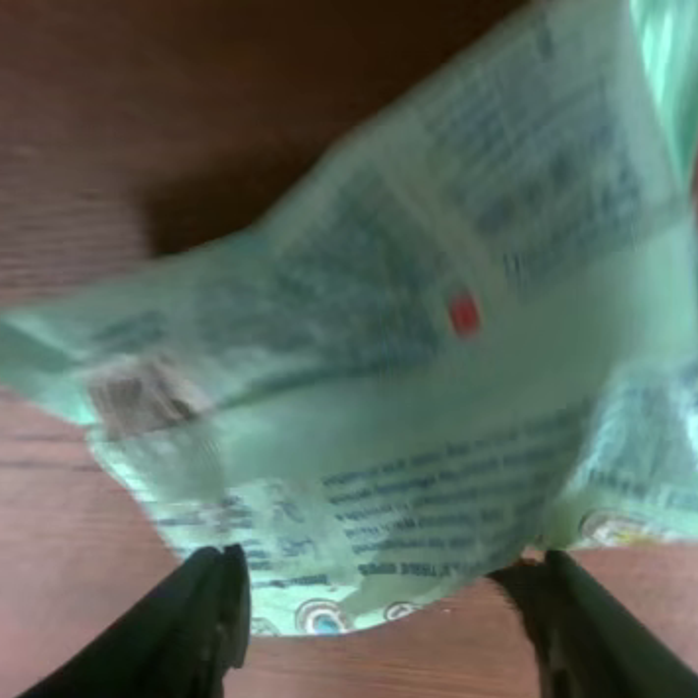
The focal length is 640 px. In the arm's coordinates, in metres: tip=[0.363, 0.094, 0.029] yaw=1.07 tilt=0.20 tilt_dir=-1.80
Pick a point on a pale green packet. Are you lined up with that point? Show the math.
Pale green packet: at (384, 392)
Spot straight below the gripper: (381, 546)
Error right in the picture ≈ -0.001 m
Error up in the picture ≈ 0.026 m
Picture right, in the arm's axes = (cos(yaw), sin(yaw)) = (cos(1.07), sin(1.07)) = (0.480, 0.877)
Picture up, in the arm's axes = (-sin(yaw), cos(yaw)) = (-0.877, 0.480)
Move = error right * picture right + error up * picture up = -0.001 * (0.480, 0.877) + 0.026 * (-0.877, 0.480) = (-0.023, 0.012) m
Goal = tip + move = (0.363, 0.094) + (-0.023, 0.012) = (0.340, 0.106) m
Length of the move = sqrt((-0.023)^2 + 0.012^2) = 0.026 m
Lined up (within 0.02 m)? 0.026 >= 0.02, so no
